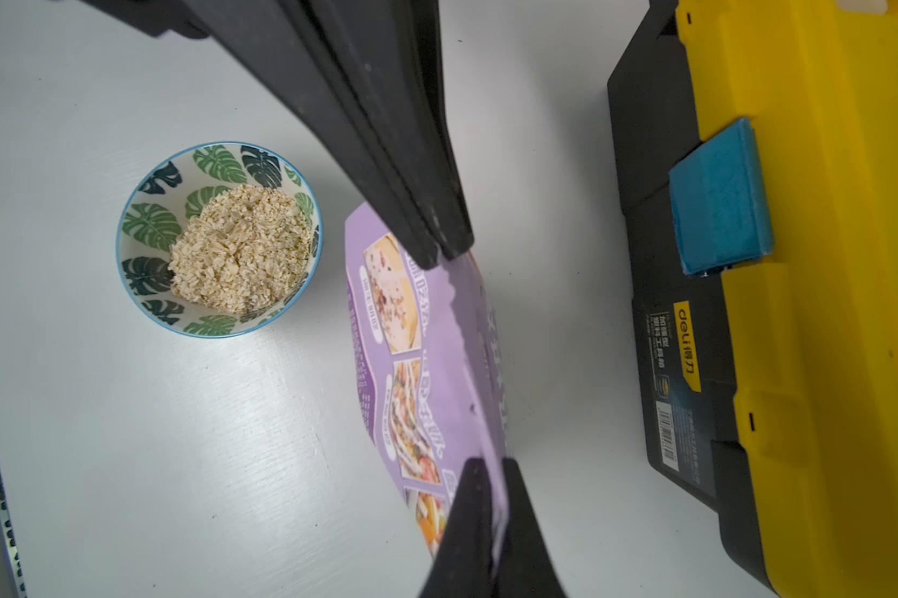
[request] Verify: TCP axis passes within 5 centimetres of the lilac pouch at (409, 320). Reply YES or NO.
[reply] YES
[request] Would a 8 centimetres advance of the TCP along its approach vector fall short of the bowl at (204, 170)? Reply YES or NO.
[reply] YES
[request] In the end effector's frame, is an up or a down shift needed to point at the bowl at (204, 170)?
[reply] In the gripper's own frame, the vertical direction toward the bowl at (204, 170) is up.
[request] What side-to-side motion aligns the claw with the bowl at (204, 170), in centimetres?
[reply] For the bowl at (204, 170): 20.0 centimetres to the left.
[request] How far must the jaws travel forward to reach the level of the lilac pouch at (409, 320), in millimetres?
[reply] 49 millimetres ahead.
